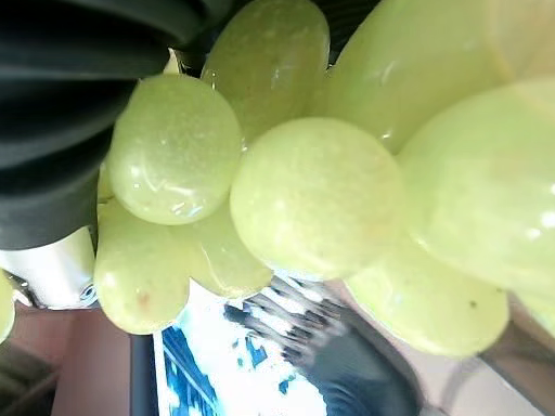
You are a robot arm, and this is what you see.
> Point <40, 257> closer than 4.3 in to the lens? (Y/N)
Y.
> What's the depth of point <263, 26> in this frame in inches? A rough figure will do.
~3 in.
> Along the viewing direction, how far away is point <11, 276> in inches? A rough figure will do.
~3 in.
